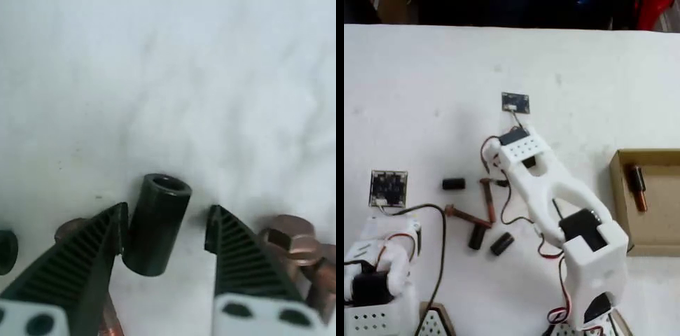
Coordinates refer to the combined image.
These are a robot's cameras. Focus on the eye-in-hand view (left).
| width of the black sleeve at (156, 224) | 2 centimetres |
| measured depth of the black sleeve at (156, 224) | 12 centimetres |
